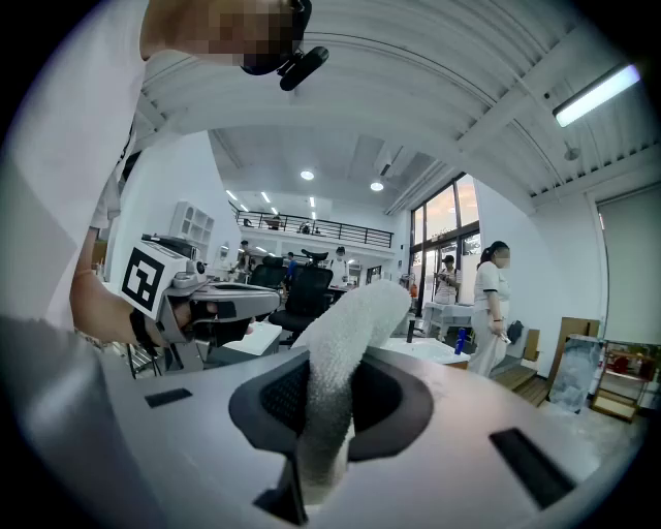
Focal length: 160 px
The z-distance from the camera to point [367, 170] is 6.16 m.
The distance from the camera to point [197, 197] comes out to 2.62 m.
The range from the camera to point [344, 282] is 3.05 m.
Judging by eye, point [466, 266] is 3.48 m from the camera.
In this image, the depth of point [366, 160] is roughly 5.64 m.
Seen from the camera, point [226, 163] lies at a depth of 6.04 m.
Point [279, 219] lies at a distance from point [466, 266] of about 7.85 m.
